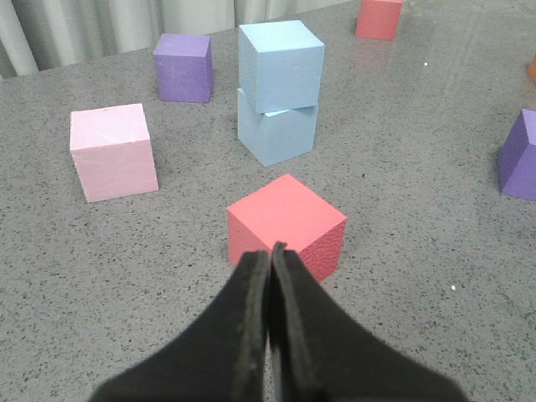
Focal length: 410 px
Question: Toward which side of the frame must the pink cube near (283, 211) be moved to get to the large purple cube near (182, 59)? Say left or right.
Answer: left

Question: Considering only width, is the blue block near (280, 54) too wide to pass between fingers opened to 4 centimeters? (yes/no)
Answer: Yes.

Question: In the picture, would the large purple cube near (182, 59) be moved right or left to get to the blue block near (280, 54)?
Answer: right

